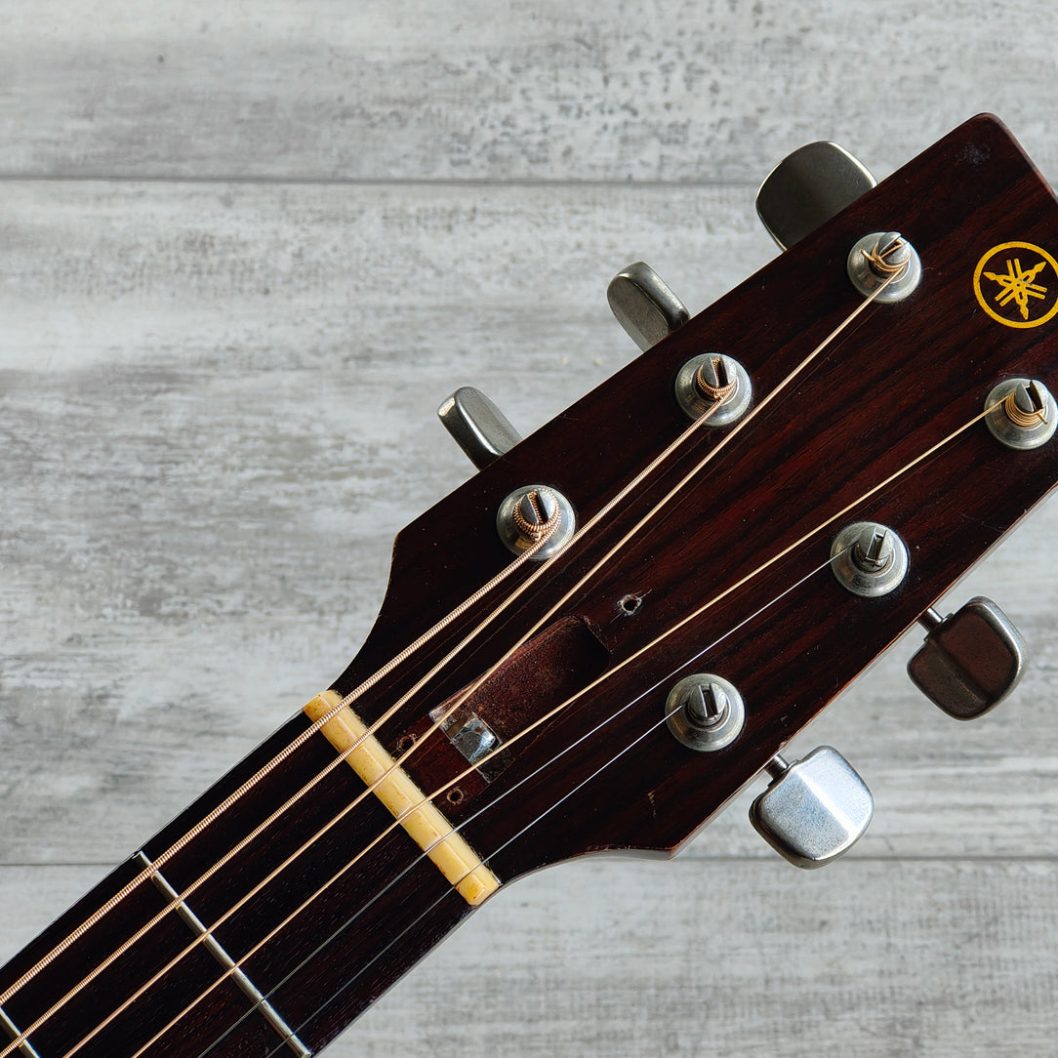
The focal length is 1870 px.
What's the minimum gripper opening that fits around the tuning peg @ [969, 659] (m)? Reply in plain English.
Edge to edge, the tuning peg @ [969, 659] spans 0.018 meters.
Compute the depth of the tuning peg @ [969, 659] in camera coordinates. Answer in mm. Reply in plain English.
Along the camera's viewing axis, the tuning peg @ [969, 659] is 301 millimeters out.
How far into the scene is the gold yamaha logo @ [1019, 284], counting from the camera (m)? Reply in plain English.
In this image, the depth of the gold yamaha logo @ [1019, 284] is roughly 0.307 meters.
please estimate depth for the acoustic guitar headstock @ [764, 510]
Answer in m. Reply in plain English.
From the viewpoint of this photo, the acoustic guitar headstock @ [764, 510] is 0.303 meters away.
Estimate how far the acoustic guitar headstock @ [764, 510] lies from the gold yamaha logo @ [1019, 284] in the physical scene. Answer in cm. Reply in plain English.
The straight-line distance between the gold yamaha logo @ [1019, 284] and the acoustic guitar headstock @ [764, 510] is 5.6 centimeters.
